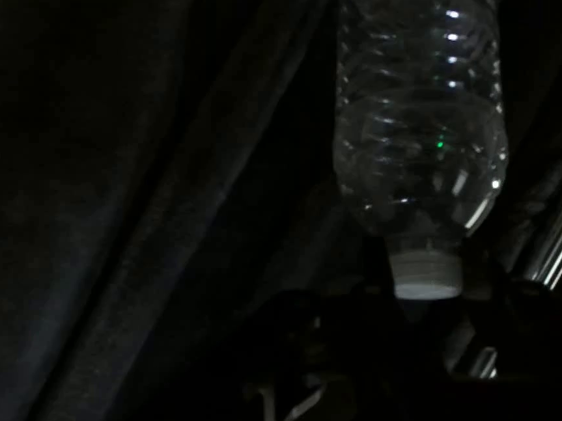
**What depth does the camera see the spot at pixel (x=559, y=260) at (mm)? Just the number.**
263

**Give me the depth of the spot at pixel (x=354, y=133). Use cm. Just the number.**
15.2

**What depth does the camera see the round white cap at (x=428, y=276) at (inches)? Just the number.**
5.7

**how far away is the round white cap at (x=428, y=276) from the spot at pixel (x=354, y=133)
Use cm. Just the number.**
5.1

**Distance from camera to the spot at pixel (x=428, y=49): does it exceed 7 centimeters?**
Yes

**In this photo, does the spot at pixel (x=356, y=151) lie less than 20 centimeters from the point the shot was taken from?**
Yes

